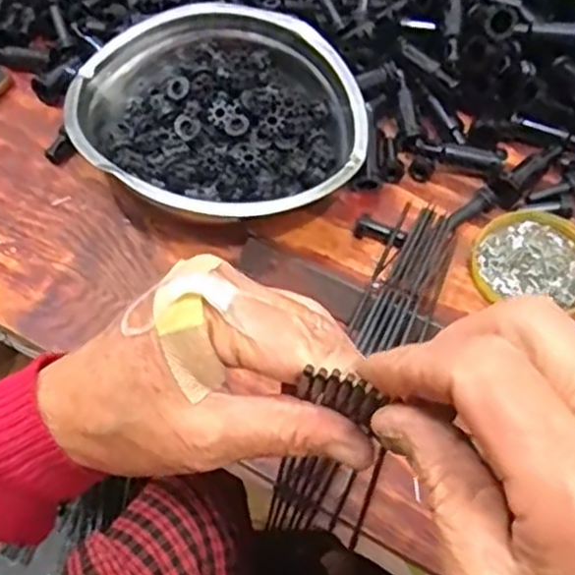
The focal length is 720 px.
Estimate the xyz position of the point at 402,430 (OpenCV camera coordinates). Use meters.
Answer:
(0.034, 0.042, 0.213)

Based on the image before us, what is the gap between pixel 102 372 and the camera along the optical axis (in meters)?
0.249

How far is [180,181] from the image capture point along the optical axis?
53.3 cm

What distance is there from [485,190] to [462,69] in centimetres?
9.9

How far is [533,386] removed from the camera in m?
0.182

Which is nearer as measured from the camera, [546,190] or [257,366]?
[257,366]

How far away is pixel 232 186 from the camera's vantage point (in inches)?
20.97

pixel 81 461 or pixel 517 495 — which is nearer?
pixel 517 495

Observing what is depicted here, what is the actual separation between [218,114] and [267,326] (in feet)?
1.144

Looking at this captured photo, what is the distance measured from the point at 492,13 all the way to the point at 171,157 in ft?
0.844

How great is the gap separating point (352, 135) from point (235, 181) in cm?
9.0

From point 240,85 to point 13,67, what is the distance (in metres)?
0.213

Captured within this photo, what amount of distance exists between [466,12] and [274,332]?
42.6 centimetres

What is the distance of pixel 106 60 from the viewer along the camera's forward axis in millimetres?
562

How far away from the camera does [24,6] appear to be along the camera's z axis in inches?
24.79

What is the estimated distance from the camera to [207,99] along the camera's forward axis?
0.562m

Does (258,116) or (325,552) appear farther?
(325,552)

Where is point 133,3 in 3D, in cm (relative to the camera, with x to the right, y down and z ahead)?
(-13.6, -24.8, 63.5)

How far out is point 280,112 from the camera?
0.552 m

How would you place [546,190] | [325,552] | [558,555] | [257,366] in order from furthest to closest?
[325,552] > [546,190] > [257,366] > [558,555]

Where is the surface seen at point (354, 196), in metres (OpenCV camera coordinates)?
(0.050, -0.068, 0.549)

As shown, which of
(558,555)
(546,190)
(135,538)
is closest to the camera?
(558,555)

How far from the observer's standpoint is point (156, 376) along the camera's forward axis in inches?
9.58
